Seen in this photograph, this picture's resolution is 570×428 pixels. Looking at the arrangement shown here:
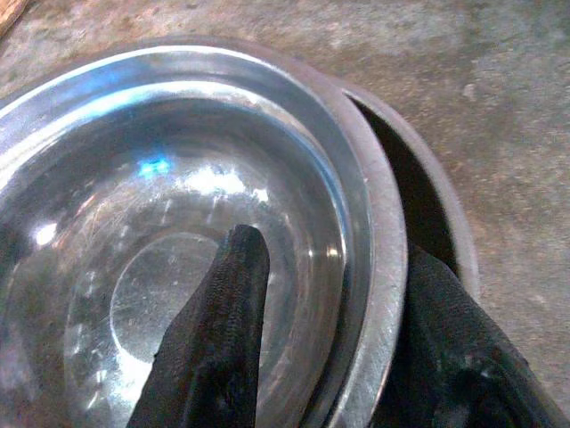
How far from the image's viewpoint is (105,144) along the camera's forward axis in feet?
0.505

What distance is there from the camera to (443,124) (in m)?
0.154

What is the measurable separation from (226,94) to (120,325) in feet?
0.320

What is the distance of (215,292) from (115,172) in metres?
0.112

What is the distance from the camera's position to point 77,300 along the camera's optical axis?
0.145 metres

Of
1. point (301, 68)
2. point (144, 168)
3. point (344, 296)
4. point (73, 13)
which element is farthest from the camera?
point (73, 13)

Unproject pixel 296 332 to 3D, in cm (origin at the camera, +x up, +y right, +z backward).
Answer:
(-4.1, 0.5, -12.0)

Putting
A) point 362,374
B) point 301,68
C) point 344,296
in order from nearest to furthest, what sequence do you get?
point 362,374
point 344,296
point 301,68

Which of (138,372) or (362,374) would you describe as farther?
(138,372)

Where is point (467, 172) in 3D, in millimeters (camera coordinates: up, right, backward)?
(15, 72, -140)

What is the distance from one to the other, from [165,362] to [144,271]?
3.76 inches

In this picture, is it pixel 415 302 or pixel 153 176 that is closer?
pixel 415 302

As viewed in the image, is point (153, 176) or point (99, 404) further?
point (153, 176)

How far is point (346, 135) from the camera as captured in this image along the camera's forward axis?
9.7 cm

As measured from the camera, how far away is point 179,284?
0.471 ft

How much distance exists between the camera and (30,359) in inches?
5.15

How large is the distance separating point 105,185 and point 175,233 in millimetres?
38

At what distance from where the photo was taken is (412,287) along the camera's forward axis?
0.072 meters

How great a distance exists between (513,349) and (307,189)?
78 mm

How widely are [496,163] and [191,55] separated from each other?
0.125 meters

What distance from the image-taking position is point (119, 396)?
0.411 feet

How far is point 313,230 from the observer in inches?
4.87

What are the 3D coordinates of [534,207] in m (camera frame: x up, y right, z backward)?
(0.001, 0.091, -0.128)
